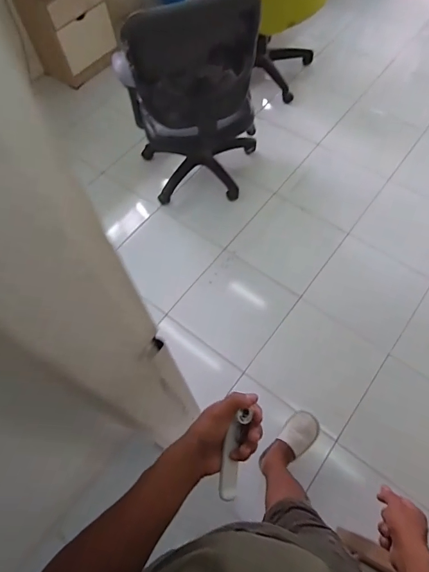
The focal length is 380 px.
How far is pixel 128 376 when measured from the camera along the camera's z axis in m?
0.541

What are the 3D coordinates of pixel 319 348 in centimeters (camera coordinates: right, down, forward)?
(42.0, 25.1, 153.4)

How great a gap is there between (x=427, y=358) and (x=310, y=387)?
461mm

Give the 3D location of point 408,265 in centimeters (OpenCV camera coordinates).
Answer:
(85.8, -9.2, 169.3)

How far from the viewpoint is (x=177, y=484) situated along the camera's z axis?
0.459m

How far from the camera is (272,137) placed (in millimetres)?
2052

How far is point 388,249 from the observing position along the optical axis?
5.614ft

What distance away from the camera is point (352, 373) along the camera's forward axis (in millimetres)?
1487

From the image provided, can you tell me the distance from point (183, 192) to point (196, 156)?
178mm

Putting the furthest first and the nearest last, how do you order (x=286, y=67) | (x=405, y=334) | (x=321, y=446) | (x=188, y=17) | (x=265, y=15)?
(x=286, y=67), (x=265, y=15), (x=405, y=334), (x=321, y=446), (x=188, y=17)

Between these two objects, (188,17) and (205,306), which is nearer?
(188,17)

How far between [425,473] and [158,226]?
147.8 cm

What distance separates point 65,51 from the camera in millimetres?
2205

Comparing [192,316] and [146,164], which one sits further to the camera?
[146,164]

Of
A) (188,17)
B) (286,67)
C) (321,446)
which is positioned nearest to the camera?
(188,17)

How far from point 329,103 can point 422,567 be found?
2.220m

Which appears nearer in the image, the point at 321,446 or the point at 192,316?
the point at 321,446

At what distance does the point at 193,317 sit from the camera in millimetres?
1653

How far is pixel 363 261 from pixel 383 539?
50.27 inches

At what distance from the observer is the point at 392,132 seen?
203.4cm

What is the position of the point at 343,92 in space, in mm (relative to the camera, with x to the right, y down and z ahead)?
(744, -1114, 2204)

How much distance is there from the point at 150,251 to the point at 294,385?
93.6 centimetres

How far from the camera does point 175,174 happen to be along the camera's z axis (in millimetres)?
1840
